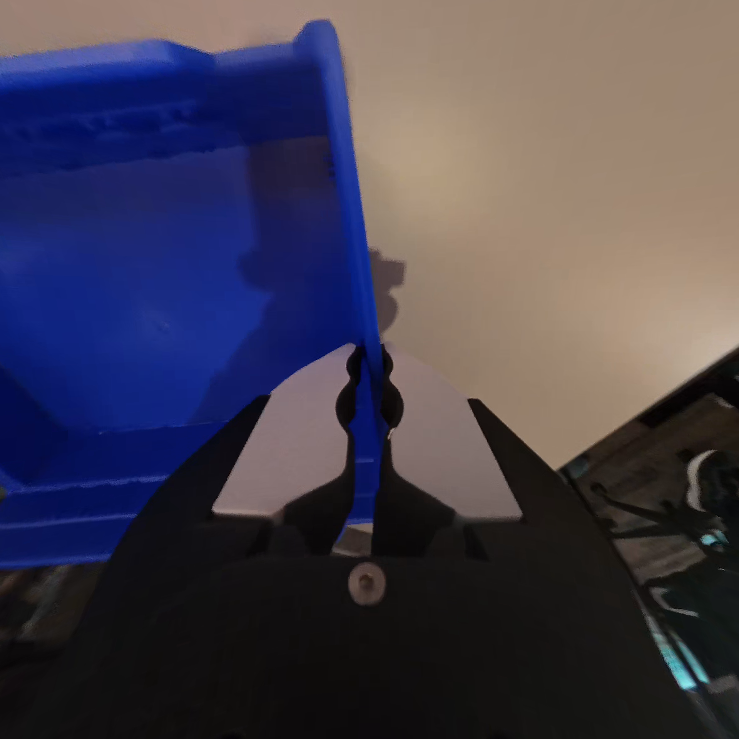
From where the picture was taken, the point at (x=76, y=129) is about 11.0 centimeters away.
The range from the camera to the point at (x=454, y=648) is 4.3 centimeters.
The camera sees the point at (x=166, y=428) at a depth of 25.1 centimeters.
